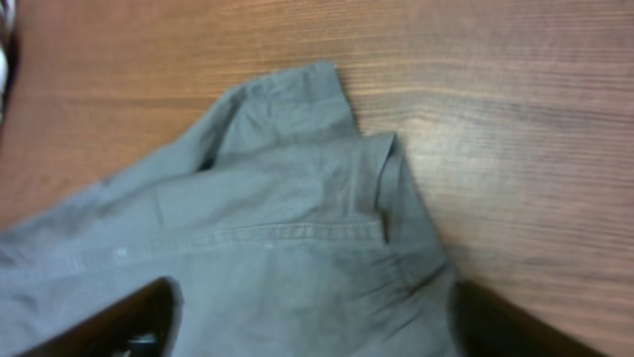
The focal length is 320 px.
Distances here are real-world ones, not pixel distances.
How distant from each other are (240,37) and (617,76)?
0.871 ft

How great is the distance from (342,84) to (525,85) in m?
0.121

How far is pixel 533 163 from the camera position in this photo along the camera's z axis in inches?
7.79

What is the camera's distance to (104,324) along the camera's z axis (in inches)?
2.53

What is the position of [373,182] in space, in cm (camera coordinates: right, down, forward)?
(4.0, 0.4, 21.7)

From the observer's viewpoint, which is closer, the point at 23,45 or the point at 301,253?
the point at 301,253

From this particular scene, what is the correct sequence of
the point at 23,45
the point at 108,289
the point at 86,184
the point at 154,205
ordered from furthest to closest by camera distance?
the point at 23,45 → the point at 86,184 → the point at 108,289 → the point at 154,205

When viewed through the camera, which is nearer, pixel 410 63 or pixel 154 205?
pixel 410 63

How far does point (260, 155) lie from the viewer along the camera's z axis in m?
0.247

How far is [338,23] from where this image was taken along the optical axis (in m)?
0.247

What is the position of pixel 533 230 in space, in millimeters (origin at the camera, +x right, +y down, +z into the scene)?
(135, 33, 196)

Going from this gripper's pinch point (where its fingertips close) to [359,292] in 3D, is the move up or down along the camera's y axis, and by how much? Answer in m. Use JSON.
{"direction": "down", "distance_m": 0.045}

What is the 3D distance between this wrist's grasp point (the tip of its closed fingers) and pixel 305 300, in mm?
151

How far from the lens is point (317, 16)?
25.4 cm

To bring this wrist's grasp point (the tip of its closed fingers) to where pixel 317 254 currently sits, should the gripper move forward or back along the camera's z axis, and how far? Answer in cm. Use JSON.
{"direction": "forward", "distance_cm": 13.4}

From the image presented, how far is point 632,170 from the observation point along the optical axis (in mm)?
181

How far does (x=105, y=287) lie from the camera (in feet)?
0.990

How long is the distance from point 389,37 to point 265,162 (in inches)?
5.08

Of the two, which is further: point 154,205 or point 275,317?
point 154,205

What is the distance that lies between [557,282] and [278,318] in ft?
0.607

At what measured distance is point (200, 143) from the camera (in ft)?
0.848

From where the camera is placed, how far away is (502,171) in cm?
20.3

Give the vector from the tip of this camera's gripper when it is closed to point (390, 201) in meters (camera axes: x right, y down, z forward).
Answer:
(0.052, -0.018, 0.121)

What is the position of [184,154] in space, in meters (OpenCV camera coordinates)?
(-0.106, -0.019, 0.263)

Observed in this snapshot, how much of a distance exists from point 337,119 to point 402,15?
3.51 inches

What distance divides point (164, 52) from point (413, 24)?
0.746 feet

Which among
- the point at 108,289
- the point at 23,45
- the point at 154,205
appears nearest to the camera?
the point at 154,205
